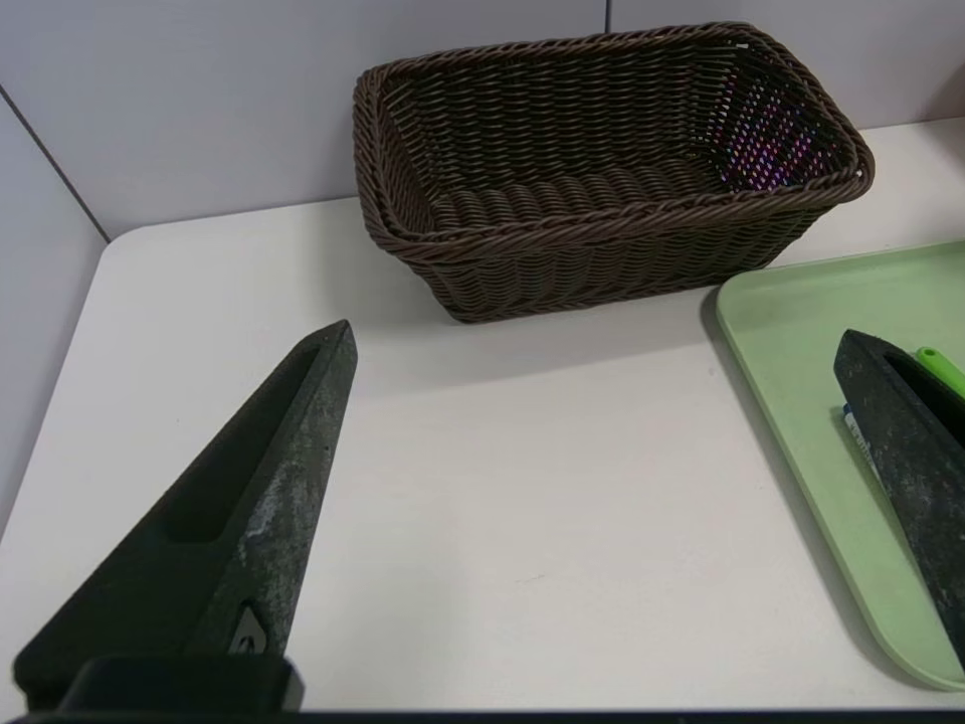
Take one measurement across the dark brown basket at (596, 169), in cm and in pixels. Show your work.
Real size ≈ 29.8 cm
Opposite edges: (361, 201), (855, 131)
Size in pixels = sqrt((855 - 361)^2 + (201 - 131)^2) = 499 px
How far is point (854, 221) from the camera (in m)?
0.495
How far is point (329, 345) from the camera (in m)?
0.109
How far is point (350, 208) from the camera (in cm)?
51.8
